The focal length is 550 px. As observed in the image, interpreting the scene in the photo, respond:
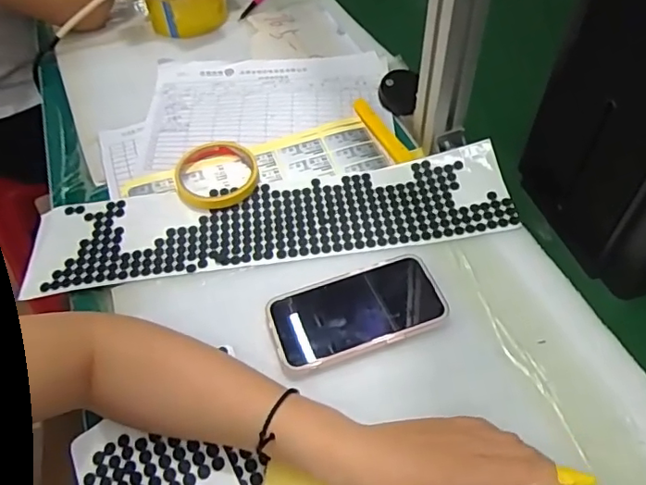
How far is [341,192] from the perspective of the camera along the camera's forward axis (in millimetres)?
591

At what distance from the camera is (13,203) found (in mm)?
1222

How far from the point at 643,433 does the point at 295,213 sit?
1.172 feet

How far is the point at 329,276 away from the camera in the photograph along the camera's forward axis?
0.506 meters

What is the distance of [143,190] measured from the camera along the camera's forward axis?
59.5 cm

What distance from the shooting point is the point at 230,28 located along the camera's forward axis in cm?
79.2

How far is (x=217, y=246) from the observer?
548mm

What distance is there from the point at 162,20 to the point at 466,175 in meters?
0.490

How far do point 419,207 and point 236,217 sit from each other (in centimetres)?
18.8

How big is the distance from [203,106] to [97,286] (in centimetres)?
26.2

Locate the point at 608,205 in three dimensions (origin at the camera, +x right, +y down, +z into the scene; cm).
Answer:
(24.4, -3.1, 47.3)

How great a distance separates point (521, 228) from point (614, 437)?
7.90 inches

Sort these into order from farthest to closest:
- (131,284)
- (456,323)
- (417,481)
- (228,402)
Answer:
(131,284) > (456,323) > (228,402) > (417,481)

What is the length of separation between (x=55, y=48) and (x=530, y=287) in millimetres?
693

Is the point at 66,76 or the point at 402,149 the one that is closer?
the point at 402,149

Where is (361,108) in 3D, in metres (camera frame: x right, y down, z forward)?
(0.046, -0.159, 0.657)

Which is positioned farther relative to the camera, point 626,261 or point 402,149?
point 402,149

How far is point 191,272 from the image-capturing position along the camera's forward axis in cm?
52.8

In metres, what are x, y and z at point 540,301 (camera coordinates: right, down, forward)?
(0.189, 0.051, 0.482)

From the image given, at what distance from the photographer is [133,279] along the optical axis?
526 millimetres

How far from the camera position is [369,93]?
26.91 inches

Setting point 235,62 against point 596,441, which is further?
point 235,62

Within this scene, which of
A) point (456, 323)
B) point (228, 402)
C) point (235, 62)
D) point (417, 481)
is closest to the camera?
point (417, 481)
